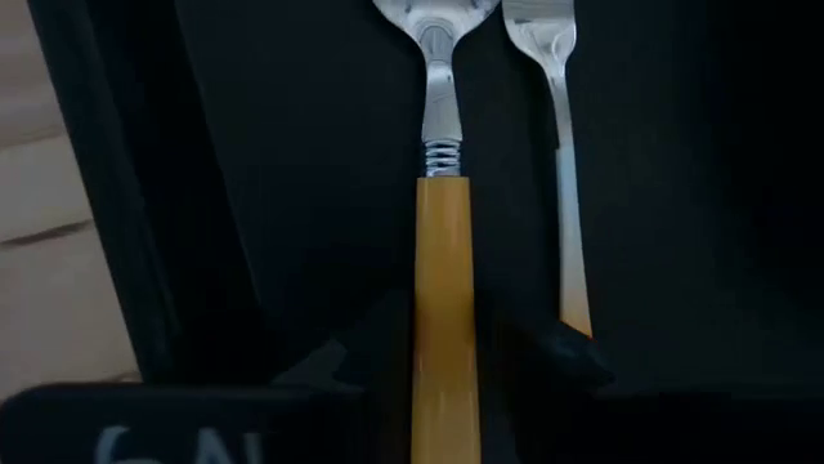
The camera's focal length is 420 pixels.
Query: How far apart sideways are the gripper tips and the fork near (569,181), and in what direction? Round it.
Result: 3 cm right.
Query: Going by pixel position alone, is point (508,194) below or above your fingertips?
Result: Above.
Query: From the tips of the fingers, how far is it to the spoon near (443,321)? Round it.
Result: Around 1 cm.
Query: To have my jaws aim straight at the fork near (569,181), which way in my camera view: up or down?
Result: Up.
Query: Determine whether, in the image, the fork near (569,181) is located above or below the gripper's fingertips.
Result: Above.
